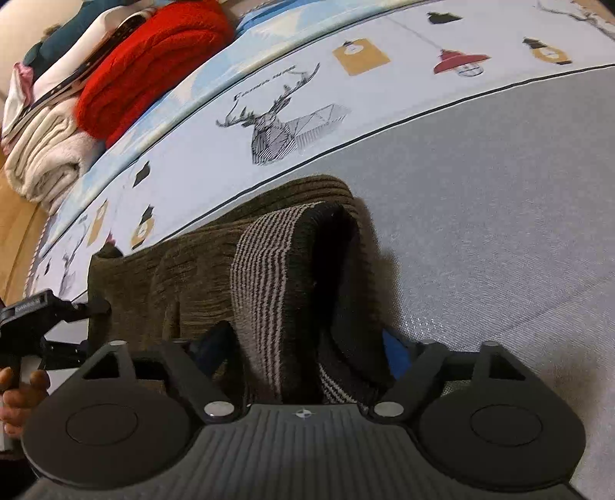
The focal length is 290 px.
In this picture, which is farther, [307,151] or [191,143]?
[191,143]

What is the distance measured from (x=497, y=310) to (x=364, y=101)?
10.48 inches

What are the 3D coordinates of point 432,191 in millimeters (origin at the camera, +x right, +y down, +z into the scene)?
(100, -54, 212)

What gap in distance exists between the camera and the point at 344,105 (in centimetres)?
30.9

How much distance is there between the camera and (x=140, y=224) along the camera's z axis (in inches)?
16.50

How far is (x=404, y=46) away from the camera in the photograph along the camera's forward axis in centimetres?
31.9

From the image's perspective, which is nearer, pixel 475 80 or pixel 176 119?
pixel 475 80

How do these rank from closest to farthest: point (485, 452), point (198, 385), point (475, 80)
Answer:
1. point (485, 452)
2. point (198, 385)
3. point (475, 80)

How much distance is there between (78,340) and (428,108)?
0.630m

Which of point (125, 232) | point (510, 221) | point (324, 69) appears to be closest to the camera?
point (510, 221)

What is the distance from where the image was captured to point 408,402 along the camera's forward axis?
0.197 ft

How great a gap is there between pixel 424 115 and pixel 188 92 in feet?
2.074

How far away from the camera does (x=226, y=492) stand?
3.4cm

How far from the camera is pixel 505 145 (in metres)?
0.194

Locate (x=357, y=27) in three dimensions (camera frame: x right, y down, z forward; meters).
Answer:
(0.093, -0.430, 0.403)

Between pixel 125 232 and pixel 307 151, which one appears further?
pixel 125 232

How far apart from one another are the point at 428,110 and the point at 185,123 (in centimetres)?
48.7

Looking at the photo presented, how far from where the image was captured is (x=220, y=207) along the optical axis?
326 mm

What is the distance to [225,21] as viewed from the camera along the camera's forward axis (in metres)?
0.640

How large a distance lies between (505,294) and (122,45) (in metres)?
1.061

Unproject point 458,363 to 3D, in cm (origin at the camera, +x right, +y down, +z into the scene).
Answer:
(4.8, 3.3, 7.8)

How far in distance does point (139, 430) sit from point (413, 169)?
0.251 meters

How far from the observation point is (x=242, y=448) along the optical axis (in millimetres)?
46
